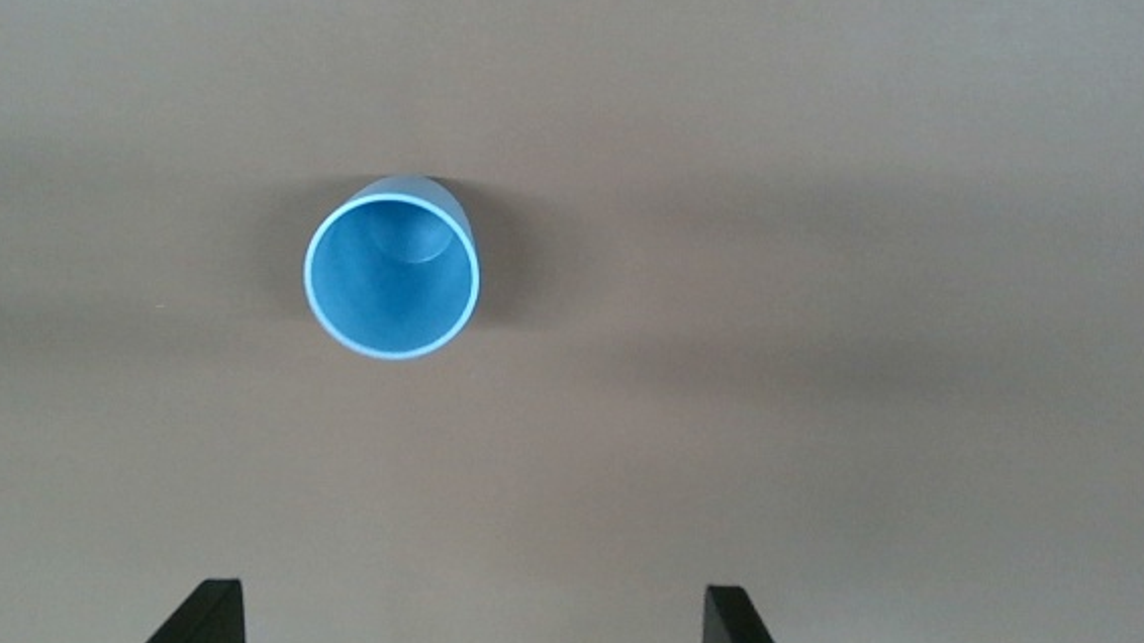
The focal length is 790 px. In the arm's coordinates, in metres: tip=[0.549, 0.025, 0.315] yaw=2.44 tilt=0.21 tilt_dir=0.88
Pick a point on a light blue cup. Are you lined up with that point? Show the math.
Light blue cup: pixel (391, 267)
Where the gripper would land: (506, 246)
Offset right in the image ≈ -0.067 m
Offset up in the image ≈ -0.009 m
Image right, in the arm's axes = (cos(yaw), sin(yaw)) = (cos(2.44), sin(2.44)) = (-0.764, 0.645)
Image up, in the arm's axes = (-sin(yaw), cos(yaw)) = (-0.645, -0.764)
Move = offset right × image right + offset up × image up = -0.067 × (-0.764, 0.645) + (-0.009) × (-0.645, -0.764) = (0.057, -0.036) m
Target = tip + move = (0.549, 0.025) + (0.057, -0.036) = (0.606, -0.011) m
Distance to move = √(0.057² + (-0.036)²) = 0.067 m
Lined up (within 0.02 m)? 0.067 ≥ 0.02, so no
